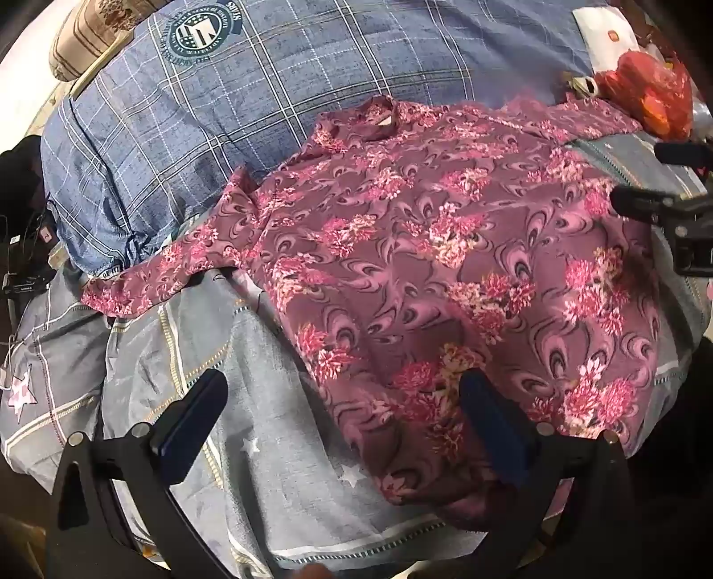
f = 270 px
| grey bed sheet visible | yes |
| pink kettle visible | no |
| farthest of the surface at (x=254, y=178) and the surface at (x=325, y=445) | the surface at (x=254, y=178) |
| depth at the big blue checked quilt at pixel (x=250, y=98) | 13.3 inches |
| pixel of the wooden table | not in the image |
